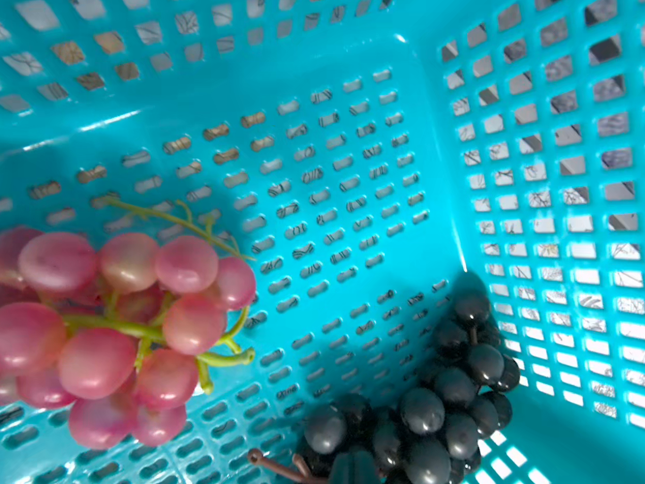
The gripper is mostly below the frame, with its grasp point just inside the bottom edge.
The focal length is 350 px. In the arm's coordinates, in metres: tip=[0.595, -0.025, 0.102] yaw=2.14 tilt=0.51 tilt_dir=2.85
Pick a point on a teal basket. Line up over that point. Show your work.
Teal basket: at (534, 125)
Spot straight below the gripper: (288, 367)
Gap right in the picture ≈ 0.080 m
Gap up in the picture ≈ 0.094 m
Picture right, in the arm's axes = (cos(yaw), sin(yaw)) = (cos(2.14), sin(2.14)) = (-0.539, 0.842)
Picture up, in the arm's axes = (-sin(yaw), cos(yaw)) = (-0.842, -0.539)
Move = gap right × picture right + gap up × picture up = 0.080 × (-0.539, 0.842) + 0.094 × (-0.842, -0.539) = (-0.122, 0.017) m
Target = tip + move = (0.595, -0.025) + (-0.122, 0.017) = (0.473, -0.008) m
Length of the move = √((-0.122)² + 0.017²) = 0.123 m
Lined up before moving (within 0.02 m)? 0.123 ≥ 0.02, so no
